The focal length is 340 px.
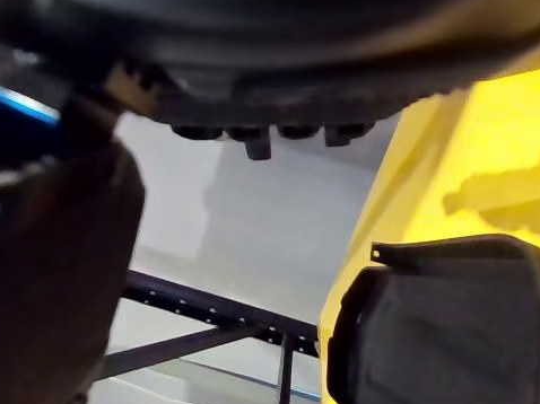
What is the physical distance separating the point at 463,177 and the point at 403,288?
11.6cm

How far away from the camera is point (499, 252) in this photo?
182mm

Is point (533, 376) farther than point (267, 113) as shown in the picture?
Yes

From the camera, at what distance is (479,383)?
0.613 feet

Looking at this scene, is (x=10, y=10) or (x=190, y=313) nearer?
(x=10, y=10)

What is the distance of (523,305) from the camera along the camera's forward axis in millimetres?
167

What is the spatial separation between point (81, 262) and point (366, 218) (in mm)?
547

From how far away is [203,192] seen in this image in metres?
0.910

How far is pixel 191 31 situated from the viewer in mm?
49

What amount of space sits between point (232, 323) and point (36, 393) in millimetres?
602

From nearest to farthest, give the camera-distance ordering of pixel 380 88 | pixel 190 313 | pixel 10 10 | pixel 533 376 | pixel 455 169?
pixel 10 10 < pixel 380 88 < pixel 533 376 < pixel 455 169 < pixel 190 313

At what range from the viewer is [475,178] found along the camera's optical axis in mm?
296

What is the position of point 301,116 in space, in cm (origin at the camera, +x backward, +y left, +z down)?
(-7.5, -0.7, -1.8)

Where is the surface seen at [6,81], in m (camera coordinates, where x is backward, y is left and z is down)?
(-0.047, 0.038, -0.017)

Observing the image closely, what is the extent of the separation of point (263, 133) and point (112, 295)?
62mm

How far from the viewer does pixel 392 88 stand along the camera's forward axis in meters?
0.065

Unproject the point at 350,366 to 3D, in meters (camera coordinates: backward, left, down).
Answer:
(-0.334, -0.075, 0.156)

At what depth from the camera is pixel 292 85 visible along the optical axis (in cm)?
6.2

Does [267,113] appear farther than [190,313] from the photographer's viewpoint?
No

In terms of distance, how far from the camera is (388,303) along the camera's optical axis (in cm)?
29.5

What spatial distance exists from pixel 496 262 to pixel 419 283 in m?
0.072

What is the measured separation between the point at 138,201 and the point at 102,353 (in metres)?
0.034

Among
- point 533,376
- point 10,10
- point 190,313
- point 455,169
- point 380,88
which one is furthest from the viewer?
point 190,313
